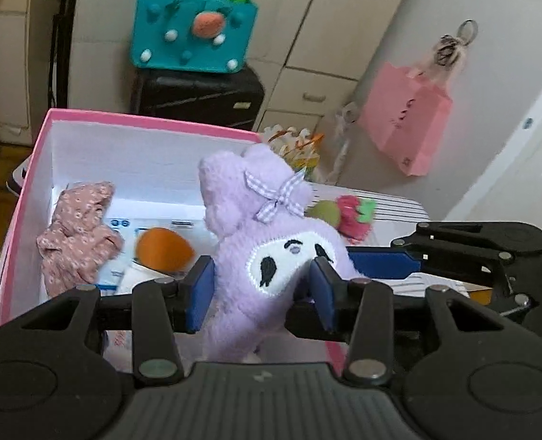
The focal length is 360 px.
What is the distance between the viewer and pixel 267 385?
54 mm

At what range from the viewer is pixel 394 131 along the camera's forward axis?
3.367ft

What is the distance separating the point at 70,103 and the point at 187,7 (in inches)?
20.31

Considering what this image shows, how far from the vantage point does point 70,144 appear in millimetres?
279

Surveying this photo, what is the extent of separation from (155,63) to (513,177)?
1019 mm

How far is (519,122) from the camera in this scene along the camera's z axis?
0.704 m

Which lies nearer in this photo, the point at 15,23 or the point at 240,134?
the point at 240,134

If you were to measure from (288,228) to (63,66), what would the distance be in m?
1.041

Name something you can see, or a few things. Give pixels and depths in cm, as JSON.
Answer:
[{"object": "orange soft ball", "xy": [163, 247], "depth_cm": 28.5}, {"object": "teal bag", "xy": [192, 27], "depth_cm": 70.5}, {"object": "pink bag", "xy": [410, 125], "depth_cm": 96.6}, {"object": "black suitcase", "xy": [197, 102], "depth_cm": 85.4}, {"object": "pink box", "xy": [40, 145], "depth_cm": 22.8}, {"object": "pink floral cloth", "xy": [79, 225], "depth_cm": 24.6}]

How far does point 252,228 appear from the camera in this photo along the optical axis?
0.160 metres

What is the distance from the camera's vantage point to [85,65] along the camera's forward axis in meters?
0.855

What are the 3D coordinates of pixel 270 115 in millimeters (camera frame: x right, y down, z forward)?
(0, -382, 1271)

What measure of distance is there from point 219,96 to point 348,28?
0.548 m

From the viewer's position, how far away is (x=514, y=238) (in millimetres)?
169

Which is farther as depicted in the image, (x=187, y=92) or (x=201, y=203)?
(x=187, y=92)

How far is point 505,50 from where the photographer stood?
2.339 feet

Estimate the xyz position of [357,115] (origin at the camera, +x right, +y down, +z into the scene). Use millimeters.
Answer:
(320, -375, 1239)

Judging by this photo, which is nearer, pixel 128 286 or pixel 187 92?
pixel 128 286
